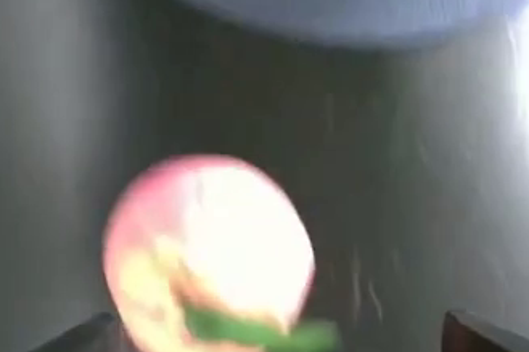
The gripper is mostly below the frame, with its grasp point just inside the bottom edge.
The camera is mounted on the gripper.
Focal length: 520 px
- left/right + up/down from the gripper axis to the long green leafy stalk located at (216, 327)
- 1.9 cm to the left, 2.5 cm down
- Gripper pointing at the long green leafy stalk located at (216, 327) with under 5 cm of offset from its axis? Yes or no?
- yes
